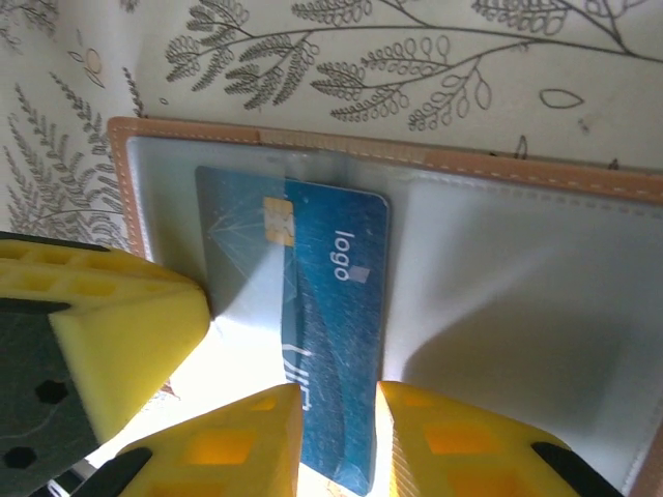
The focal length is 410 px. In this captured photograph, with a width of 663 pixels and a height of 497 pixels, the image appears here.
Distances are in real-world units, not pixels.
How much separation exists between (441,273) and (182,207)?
3.05 inches

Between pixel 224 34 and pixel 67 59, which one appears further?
pixel 67 59

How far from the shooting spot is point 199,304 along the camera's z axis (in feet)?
0.38

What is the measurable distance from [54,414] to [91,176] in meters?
0.09

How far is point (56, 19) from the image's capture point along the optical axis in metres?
0.13

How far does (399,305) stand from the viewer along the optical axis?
0.09 m

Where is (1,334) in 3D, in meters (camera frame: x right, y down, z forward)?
(-0.067, 0.018, 0.081)

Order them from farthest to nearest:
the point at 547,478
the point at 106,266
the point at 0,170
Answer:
the point at 0,170 → the point at 106,266 → the point at 547,478

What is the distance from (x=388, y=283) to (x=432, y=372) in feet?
0.08

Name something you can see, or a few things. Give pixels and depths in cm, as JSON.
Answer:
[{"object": "card holder", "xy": [445, 163], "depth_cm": 7.9}, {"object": "teal-blue credit card", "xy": [333, 275], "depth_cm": 9.8}]

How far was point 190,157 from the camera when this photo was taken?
0.11m

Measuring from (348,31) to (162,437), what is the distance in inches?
3.27

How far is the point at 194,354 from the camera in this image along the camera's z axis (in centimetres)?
14.8

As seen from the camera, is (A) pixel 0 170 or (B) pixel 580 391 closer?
(B) pixel 580 391

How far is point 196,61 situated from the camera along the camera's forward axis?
4.15 inches

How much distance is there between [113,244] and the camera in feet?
0.52

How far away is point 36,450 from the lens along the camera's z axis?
3.53 inches

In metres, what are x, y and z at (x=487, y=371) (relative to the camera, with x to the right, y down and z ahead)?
(0.034, 0.027, 0.090)
